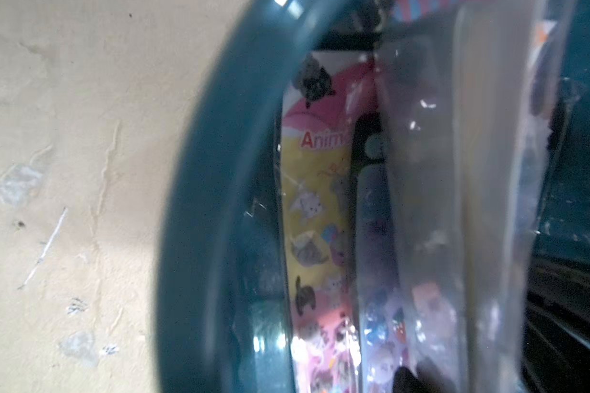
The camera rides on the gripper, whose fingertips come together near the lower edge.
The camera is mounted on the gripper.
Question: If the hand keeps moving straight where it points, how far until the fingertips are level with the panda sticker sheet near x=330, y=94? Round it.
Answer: 6 cm

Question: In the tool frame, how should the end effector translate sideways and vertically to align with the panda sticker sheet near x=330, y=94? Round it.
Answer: 1 cm right and 7 cm up

